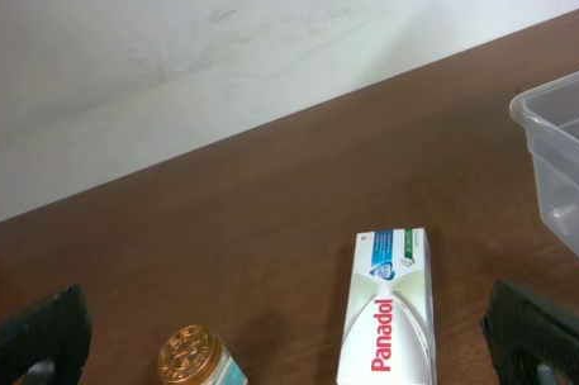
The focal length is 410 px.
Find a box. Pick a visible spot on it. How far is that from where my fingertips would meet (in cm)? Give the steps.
Where the fingertips would meet: pixel (286, 303), depth ≈ 9.5 cm
Box: pixel (387, 342), depth ≈ 23.5 cm
Forward = object depth − fingertip depth = 23.5 − 9.5 = 14.0 cm
Right of the fingertips ≈ 5.6 cm
Down from the fingertips ≈ 7.2 cm
Total distance = √(forward² + right² + down²) = √(14.0² + 5.6² + 7.2²) = 16.7 cm
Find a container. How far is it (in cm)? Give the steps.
Pixel: (195, 361)
Edges: (160, 355), (229, 355)
Size in pixels = 229 − 160 = 69 px
Real size ≈ 4.2 cm
Distance = focal length × real size ÷ size in pixels = 410 × 4.2 ÷ 69 = 25.0 cm
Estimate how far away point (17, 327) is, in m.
0.072
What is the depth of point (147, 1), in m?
0.545
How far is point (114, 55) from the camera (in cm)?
57.1
